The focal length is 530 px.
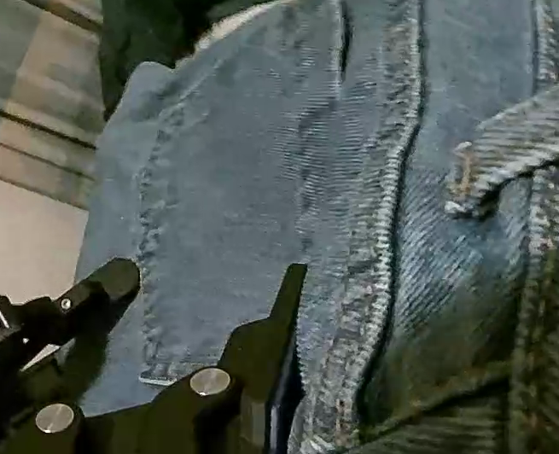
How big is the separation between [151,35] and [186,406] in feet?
3.282

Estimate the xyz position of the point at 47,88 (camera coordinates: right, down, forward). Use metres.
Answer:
(-0.720, -0.381, 1.454)

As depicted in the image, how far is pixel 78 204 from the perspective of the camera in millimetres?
1431

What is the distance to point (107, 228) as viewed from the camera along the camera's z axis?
31.4cm

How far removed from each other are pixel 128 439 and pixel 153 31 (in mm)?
1002

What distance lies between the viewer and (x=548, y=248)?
7.3 cm

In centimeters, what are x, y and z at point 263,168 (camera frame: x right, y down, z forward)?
(-0.7, -2.5, 22.5)

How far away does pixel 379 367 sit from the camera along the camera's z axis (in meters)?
0.083

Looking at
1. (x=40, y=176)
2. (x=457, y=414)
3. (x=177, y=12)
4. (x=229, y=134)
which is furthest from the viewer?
(x=40, y=176)

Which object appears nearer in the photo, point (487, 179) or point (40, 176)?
point (487, 179)

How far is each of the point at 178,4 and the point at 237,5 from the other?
136 mm

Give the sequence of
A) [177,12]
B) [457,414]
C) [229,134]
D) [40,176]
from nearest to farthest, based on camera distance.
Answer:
[457,414]
[229,134]
[177,12]
[40,176]

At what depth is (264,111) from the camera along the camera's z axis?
0.234 meters

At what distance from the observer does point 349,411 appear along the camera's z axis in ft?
0.257

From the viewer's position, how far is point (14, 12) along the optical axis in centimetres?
145.3

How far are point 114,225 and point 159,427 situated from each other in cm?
24.7

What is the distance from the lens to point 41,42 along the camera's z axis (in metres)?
1.484

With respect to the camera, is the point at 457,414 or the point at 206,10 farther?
the point at 206,10

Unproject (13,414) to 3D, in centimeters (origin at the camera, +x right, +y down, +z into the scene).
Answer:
(-14.7, 10.4, 24.7)

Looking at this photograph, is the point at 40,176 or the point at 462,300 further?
the point at 40,176

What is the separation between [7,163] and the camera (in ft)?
4.447

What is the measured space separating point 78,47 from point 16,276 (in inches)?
28.96

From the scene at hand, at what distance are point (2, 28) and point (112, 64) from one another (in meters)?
0.709
